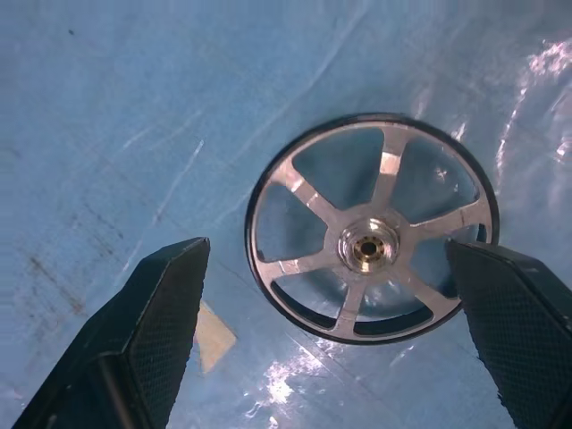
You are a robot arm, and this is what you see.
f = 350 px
Find the distance between pixel (281, 268) and pixel (332, 291). [centimeters] Number only.
2.7
For the log: distance between pixel (212, 44) and pixel (307, 236)? [centimeters] Number only.
8.7
Quick one: pixel (212, 44) or pixel (7, 117), which is farther out from the camera?
pixel (7, 117)
Camera distance of pixel (307, 236)? [centimeters] Number only.
14.5
What's the distance to pixel (357, 147) from the camera position? [centimeters] Number only.
13.2
Are the camera and pixel (343, 78) separated by more than 23 cm? (yes/no)
No.
Pixel (332, 291) is how far from the camera? [centimeters] Number only.
14.6
